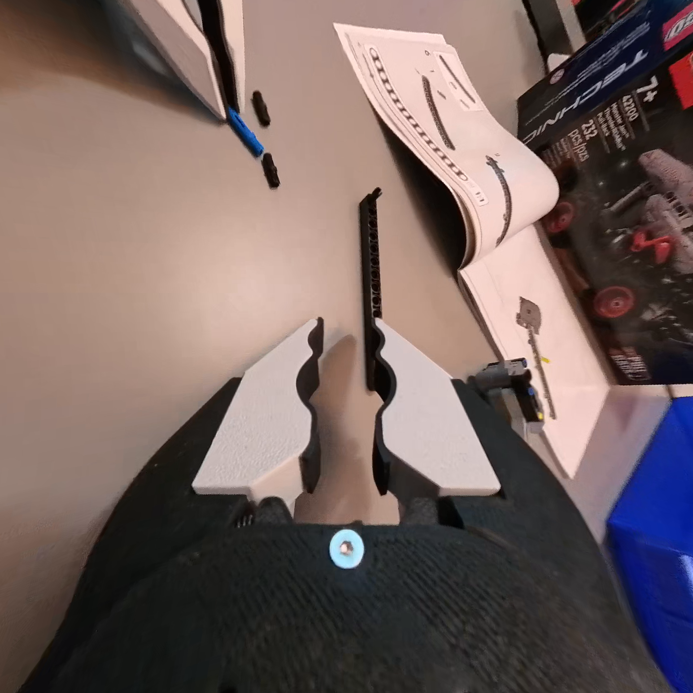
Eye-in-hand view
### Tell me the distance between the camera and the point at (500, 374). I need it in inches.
7.4 inches

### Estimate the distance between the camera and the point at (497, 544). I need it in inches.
2.1 inches

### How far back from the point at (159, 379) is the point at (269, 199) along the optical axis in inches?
1.4 inches

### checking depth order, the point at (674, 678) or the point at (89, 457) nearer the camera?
The point at (89, 457)

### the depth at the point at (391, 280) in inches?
7.4 inches

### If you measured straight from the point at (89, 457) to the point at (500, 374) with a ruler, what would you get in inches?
8.3 inches

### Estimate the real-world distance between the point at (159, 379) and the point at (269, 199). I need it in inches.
4.1 inches

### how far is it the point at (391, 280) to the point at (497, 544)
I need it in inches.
6.1 inches

